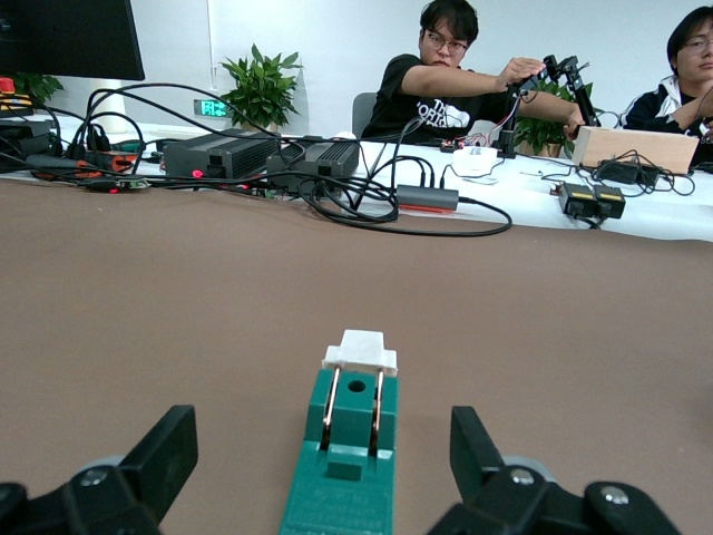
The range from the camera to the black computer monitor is 72 cm.
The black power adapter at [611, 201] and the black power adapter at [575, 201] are 6 cm apart.
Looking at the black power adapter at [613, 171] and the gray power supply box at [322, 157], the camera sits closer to the gray power supply box.
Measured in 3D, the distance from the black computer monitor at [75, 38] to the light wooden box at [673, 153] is 130 cm.
